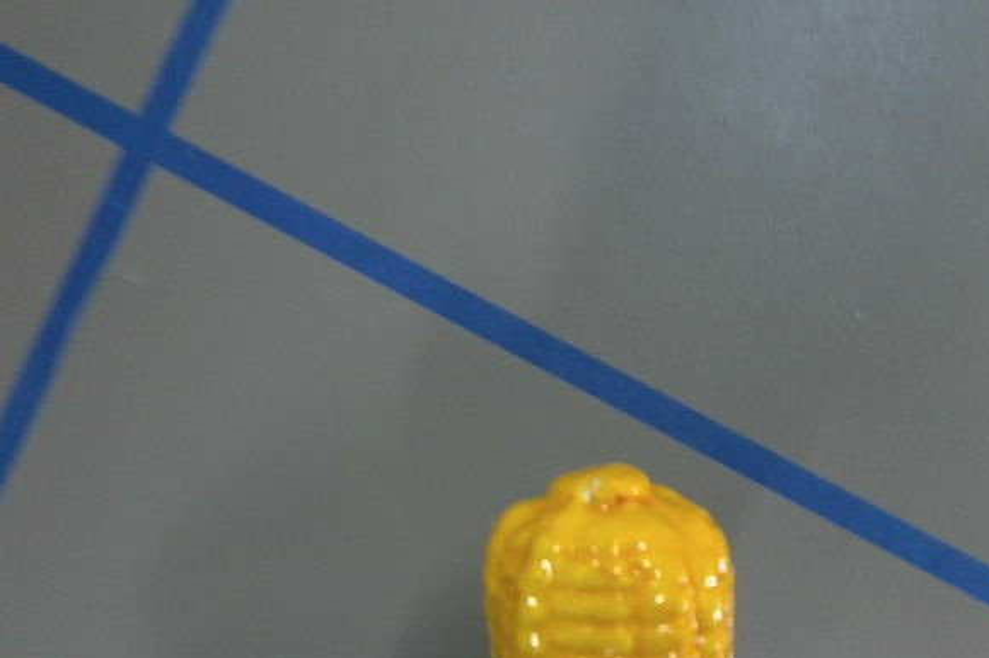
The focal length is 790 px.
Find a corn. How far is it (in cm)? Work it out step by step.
Location: (607, 571)
Opposite edges: (491, 640), (732, 640)
Size in pixels = 732 − 491 = 241 px
Actual size ≈ 4.8 cm
Distance from the camera = focal length × actual size ÷ size in pixels = 790 × 4.8 ÷ 241 = 15.7 cm
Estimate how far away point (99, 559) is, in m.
0.233
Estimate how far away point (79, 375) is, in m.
0.229
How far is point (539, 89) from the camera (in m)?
0.221
